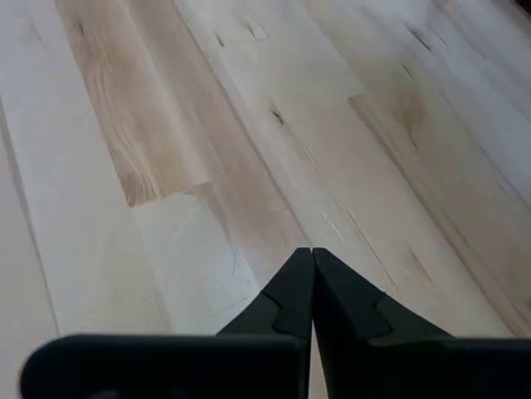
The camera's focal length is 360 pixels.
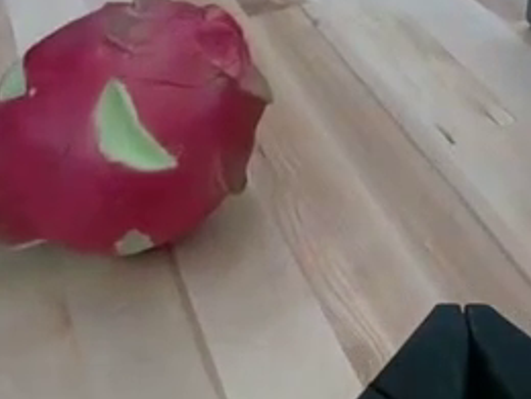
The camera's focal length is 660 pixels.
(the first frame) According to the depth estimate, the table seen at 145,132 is 21.1 centimeters from the camera.
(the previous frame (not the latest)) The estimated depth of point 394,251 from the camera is 19.7 centimeters.
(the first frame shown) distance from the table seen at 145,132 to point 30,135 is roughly 6.0 centimeters
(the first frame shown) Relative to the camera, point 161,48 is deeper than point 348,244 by 5.0 centimeters.
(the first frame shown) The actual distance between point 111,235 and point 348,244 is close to 12.3 centimeters.
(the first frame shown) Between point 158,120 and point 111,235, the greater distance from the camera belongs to point 158,120.
